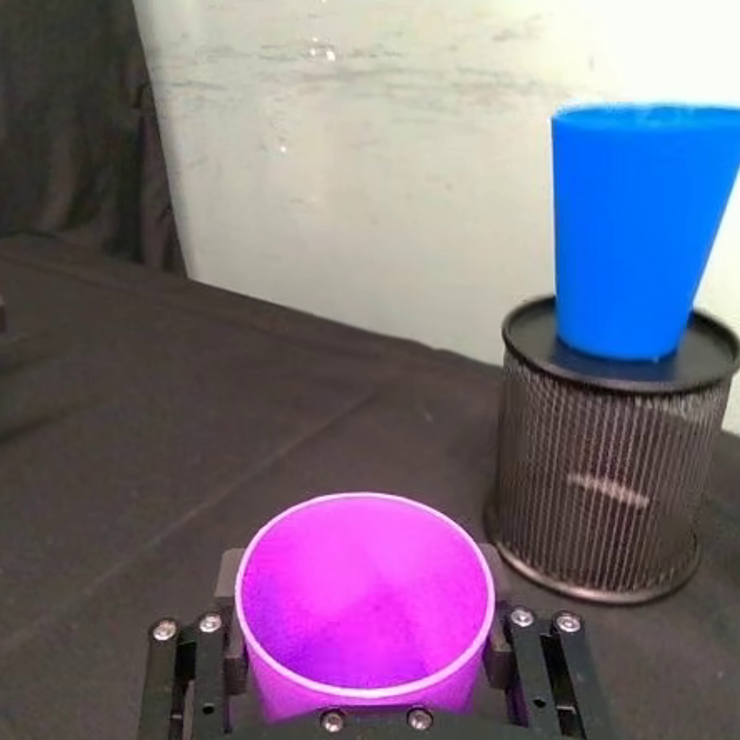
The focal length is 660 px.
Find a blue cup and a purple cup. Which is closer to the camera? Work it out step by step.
Blue cup: pixel (644, 172), depth ≈ 20.0 cm
Purple cup: pixel (367, 592), depth ≈ 16.5 cm
Compare the depths: 16.5 < 20.0
Answer: purple cup
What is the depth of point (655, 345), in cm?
23.1
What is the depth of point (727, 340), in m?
0.241
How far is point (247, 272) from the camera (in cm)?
101.4
